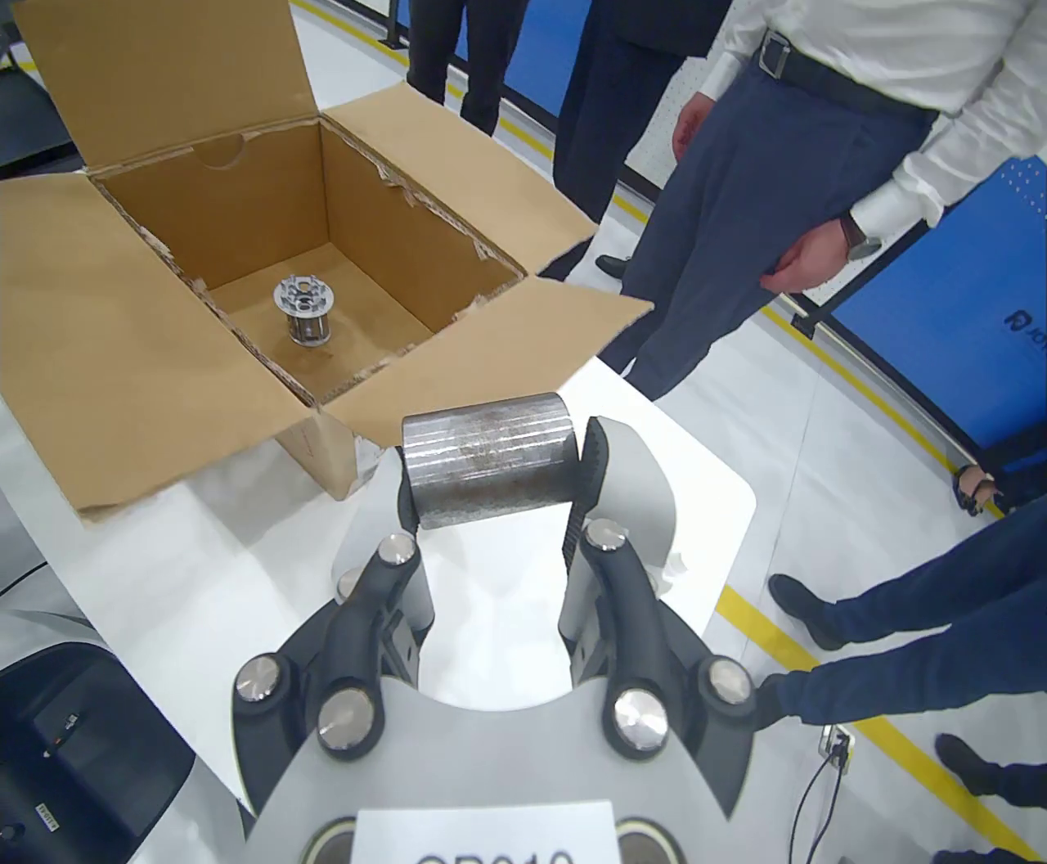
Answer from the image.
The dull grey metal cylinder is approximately 34 mm in width.
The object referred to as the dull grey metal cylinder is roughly 50 mm long.
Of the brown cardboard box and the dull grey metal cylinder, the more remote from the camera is the brown cardboard box.
